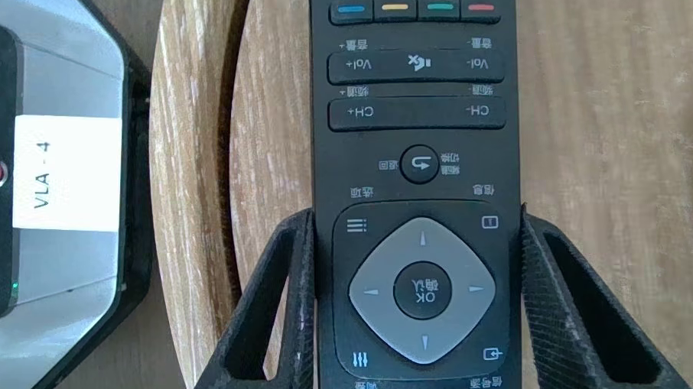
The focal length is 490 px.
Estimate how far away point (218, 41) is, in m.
0.149
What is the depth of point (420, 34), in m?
0.123
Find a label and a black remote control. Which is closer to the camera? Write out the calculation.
Label: at (68, 145), depth ≈ 45.1 cm
Black remote control: at (414, 102), depth ≈ 12.2 cm
Comparison: 12.2 < 45.1
Answer: black remote control
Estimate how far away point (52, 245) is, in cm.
45.6
